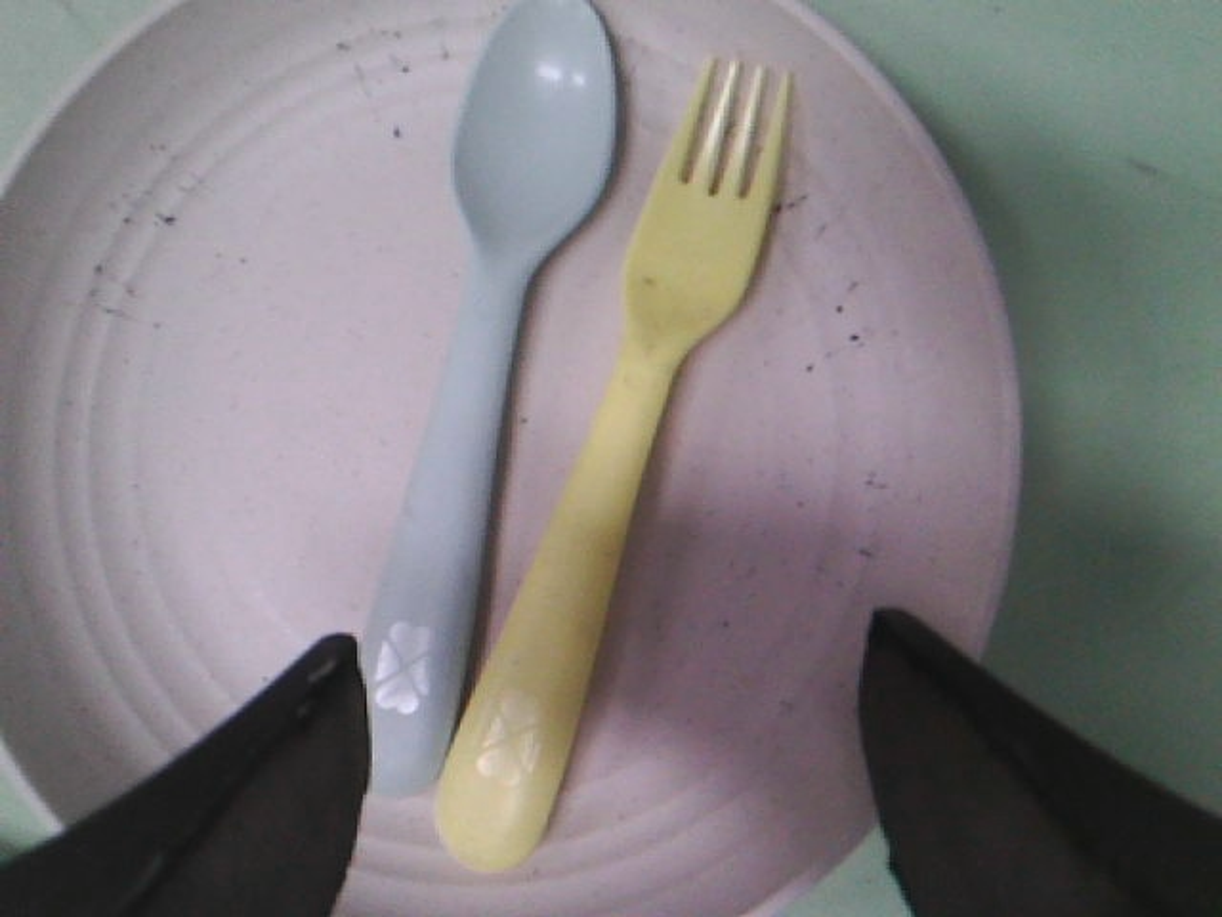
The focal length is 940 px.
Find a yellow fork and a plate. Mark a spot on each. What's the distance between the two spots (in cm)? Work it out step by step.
Yellow fork: at (694, 253), depth: about 18.6 cm
Plate: at (235, 249), depth: about 19.8 cm
Offset across the image: about 9.5 cm
Depth offset = 19.8 - 18.6 = 1.2 cm
Straight-line distance = sqrt(offset across the image^2 + depth offset^2) = sqrt(9.5^2 + 1.2^2) = 9.6 cm
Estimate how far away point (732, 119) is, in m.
0.188
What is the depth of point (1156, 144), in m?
0.189
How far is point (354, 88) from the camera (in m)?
0.197
